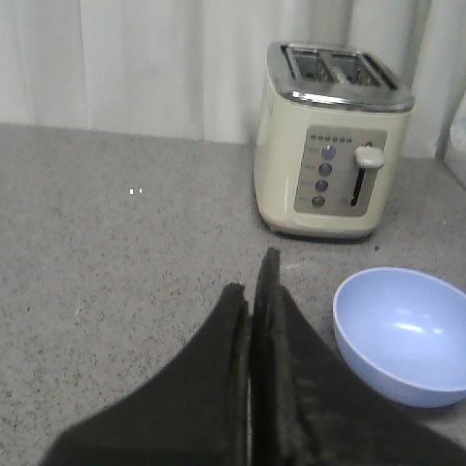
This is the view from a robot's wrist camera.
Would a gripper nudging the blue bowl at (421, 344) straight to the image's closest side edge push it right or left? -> right
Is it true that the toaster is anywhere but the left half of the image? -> yes
